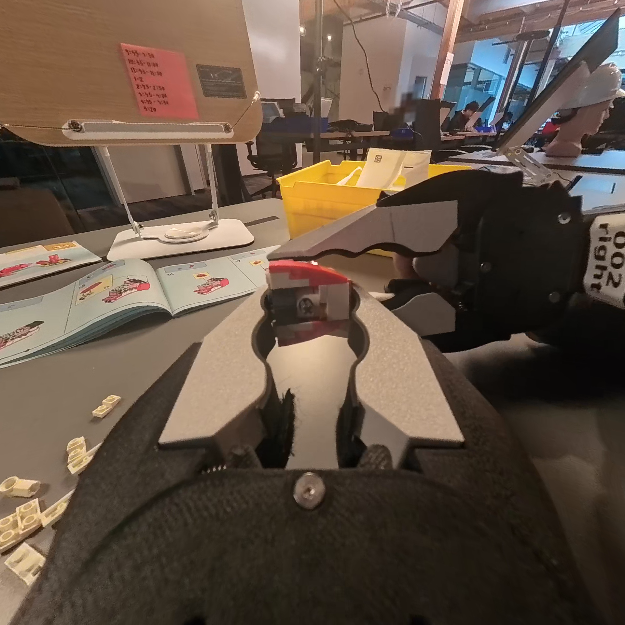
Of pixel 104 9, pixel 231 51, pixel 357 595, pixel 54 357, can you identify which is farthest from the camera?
pixel 231 51

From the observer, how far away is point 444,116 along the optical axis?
3.787m

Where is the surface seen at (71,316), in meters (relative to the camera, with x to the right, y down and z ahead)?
(-0.245, 0.004, 0.266)

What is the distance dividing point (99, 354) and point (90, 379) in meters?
0.030

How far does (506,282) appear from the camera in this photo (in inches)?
5.50

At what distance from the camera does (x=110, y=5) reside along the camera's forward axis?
326 millimetres

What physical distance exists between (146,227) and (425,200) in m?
0.550

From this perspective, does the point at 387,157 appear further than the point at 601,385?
Yes

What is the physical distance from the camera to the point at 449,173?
0.130 meters

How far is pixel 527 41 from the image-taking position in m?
4.294

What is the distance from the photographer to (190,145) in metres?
3.633

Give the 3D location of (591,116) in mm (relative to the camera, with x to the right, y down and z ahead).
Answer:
(1447, -1017, 1360)

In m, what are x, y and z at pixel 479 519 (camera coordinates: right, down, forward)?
(0.030, 0.037, 0.047)

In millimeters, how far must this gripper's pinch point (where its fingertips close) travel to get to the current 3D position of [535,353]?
237

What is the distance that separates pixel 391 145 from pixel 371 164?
2912 millimetres

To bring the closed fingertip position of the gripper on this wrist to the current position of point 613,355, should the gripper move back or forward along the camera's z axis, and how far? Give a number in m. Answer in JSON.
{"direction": "forward", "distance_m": 0.058}

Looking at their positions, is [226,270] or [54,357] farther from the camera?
[226,270]

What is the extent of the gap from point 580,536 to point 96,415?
11.70 inches

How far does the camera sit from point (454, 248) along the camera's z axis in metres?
0.152

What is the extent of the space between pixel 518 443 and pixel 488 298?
10.0cm

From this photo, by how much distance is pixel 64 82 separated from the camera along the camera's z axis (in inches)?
12.58

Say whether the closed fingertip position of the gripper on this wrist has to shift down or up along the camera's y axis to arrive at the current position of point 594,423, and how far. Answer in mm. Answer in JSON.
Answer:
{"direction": "down", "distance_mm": 95}

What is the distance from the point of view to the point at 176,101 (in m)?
0.382

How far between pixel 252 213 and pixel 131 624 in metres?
0.659

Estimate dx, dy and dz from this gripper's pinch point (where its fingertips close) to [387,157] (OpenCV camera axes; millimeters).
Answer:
(122, -238, 275)

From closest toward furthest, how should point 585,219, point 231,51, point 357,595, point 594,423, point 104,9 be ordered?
point 357,595 → point 585,219 → point 594,423 → point 104,9 → point 231,51
